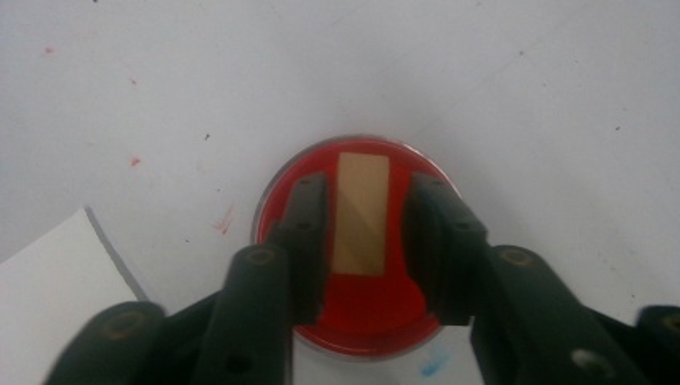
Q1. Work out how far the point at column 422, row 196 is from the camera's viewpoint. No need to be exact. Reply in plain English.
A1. The point at column 422, row 196 sits 0.09 m from the camera.

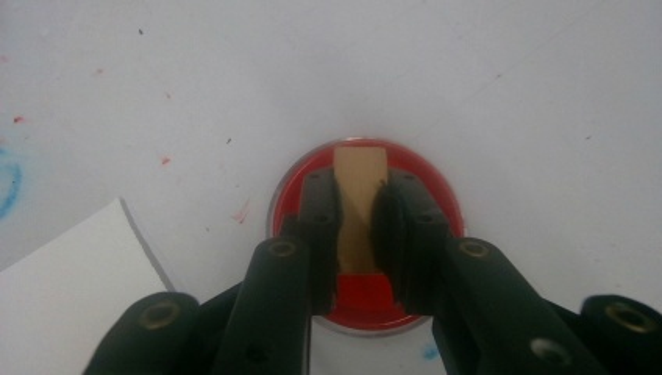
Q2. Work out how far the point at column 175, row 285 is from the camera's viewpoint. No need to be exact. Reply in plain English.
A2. The point at column 175, row 285 sits 0.14 m from the camera.

